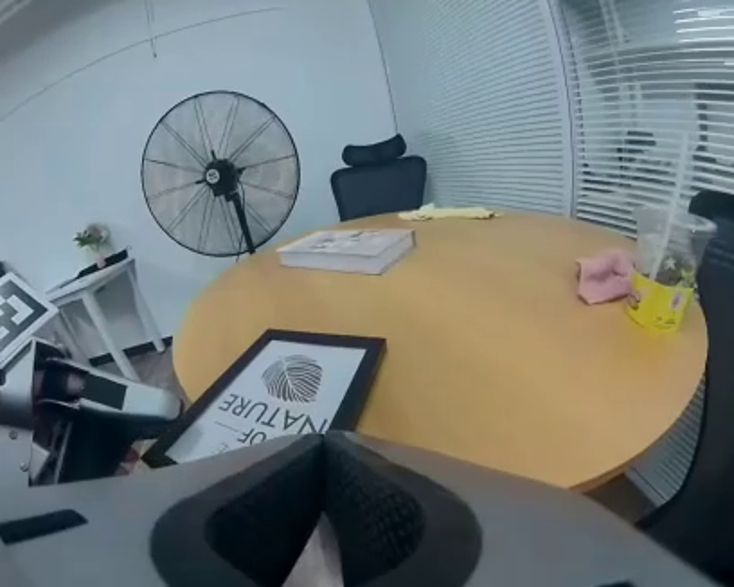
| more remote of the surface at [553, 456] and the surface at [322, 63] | the surface at [322, 63] |
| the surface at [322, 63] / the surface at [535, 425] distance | 195 centimetres |
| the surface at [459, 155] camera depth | 113 centimetres |
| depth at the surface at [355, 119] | 151 centimetres |
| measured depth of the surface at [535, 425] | 18 centimetres |
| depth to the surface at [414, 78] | 119 centimetres |
